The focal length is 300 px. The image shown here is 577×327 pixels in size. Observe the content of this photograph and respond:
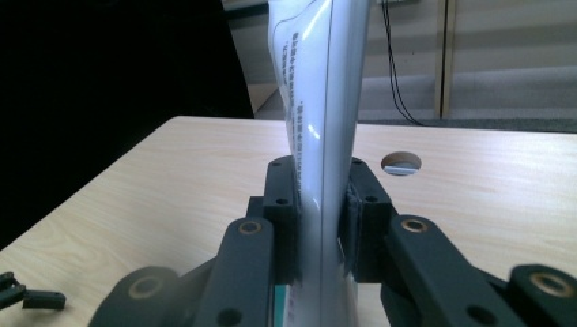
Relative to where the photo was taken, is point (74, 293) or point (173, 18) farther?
point (173, 18)

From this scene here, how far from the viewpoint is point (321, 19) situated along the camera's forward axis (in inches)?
2.86

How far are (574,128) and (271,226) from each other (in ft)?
5.362

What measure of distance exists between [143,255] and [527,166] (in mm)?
471

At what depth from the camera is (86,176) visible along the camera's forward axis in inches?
46.09

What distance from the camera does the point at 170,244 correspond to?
38.4cm

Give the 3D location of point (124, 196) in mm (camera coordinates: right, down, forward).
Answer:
(-278, 57, 501)

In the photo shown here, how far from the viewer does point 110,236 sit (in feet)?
1.407

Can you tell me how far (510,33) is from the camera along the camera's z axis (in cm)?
111.9

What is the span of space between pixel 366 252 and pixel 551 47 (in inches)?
58.57

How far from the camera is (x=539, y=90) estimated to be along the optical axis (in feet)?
4.081

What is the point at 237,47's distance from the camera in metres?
1.638

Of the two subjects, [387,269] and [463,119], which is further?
[463,119]

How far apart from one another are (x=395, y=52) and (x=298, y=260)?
1.421 m

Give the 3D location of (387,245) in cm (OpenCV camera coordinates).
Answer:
(2.5, 2.1, 7.5)

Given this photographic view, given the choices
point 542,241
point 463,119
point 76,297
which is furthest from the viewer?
point 463,119

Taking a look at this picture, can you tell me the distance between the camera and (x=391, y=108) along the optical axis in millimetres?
1525

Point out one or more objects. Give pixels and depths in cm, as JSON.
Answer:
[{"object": "tube", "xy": [325, 102], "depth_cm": 7.7}]
